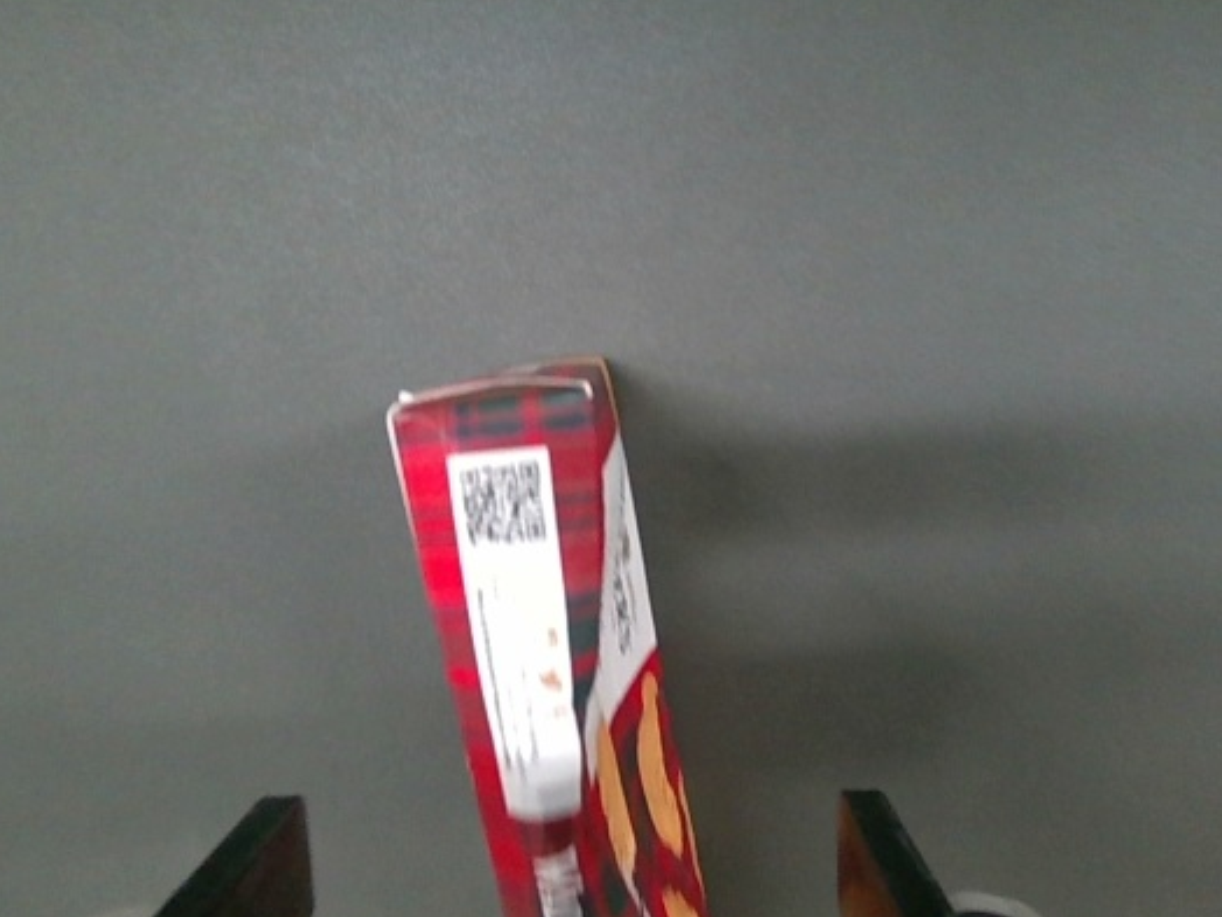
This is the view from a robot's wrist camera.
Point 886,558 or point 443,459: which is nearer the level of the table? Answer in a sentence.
Point 886,558 is lower.
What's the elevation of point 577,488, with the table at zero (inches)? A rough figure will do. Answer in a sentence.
Its height is 4 inches.
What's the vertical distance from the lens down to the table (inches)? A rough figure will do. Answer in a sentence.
It's 11 inches up.
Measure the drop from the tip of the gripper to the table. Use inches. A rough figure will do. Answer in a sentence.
I'd estimate 5 inches.
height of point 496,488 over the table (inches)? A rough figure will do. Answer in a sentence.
Its height is 4 inches.
